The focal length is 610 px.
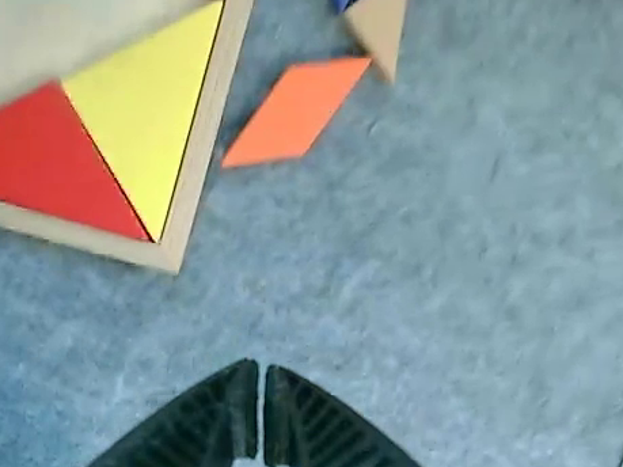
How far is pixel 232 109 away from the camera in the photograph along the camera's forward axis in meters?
0.250

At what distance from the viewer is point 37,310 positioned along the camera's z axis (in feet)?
0.794

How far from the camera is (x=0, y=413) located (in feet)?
0.794

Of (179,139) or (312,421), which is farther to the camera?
(179,139)

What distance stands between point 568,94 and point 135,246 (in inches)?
7.76

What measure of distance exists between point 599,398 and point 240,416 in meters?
0.240

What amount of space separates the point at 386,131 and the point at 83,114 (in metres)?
0.121

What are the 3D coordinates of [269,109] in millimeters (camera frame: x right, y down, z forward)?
(-17, -49, 244)

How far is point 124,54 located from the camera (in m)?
0.232

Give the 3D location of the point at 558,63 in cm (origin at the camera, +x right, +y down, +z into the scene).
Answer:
(10.8, -7.4, 27.4)

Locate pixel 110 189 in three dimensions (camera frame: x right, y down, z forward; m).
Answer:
(-0.076, -0.017, 0.233)

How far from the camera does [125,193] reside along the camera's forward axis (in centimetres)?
23.6

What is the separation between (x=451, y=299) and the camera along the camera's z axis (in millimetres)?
274

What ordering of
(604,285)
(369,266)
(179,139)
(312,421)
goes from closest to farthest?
(312,421) < (179,139) < (369,266) < (604,285)

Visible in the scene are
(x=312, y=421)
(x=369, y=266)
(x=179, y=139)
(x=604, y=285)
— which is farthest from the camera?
(x=604, y=285)

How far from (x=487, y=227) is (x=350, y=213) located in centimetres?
6.3

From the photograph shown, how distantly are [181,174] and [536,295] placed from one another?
168 mm

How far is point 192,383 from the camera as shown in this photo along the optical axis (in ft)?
0.840

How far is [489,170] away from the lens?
0.893 feet

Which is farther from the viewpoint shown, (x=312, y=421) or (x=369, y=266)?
(x=369, y=266)

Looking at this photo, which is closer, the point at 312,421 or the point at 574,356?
the point at 312,421

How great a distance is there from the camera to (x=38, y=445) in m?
0.245

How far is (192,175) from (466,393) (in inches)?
6.17
